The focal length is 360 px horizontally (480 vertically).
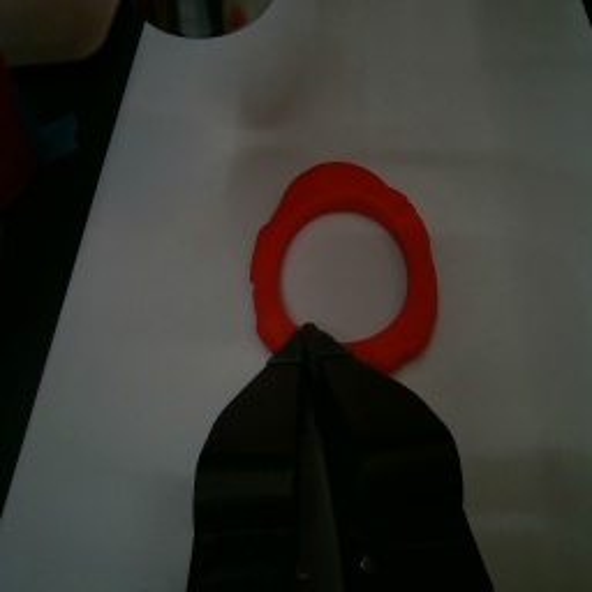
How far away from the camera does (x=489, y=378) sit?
0.139 m

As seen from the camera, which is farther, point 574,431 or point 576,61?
point 576,61

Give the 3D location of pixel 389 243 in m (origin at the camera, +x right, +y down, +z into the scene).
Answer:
(0.041, -0.018, 0.159)

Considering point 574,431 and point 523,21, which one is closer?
point 574,431

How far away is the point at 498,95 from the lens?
0.598ft

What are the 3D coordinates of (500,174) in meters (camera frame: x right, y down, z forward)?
(0.096, -0.043, 0.168)

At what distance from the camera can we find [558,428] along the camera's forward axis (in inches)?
5.21

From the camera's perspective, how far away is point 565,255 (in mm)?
154

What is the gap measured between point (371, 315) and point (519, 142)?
10.2cm

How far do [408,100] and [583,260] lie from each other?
0.317ft

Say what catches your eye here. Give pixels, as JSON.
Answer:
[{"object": "flat red dough ring", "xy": [269, 262]}, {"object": "white cutting board", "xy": [165, 350]}]

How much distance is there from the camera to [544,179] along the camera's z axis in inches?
6.53

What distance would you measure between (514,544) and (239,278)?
12.6 cm

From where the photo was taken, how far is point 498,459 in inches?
5.12

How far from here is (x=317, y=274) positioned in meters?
0.157

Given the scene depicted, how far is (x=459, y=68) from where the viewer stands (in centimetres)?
18.9

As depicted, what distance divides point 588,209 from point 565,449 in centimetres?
8.4

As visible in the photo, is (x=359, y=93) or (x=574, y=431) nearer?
(x=574, y=431)
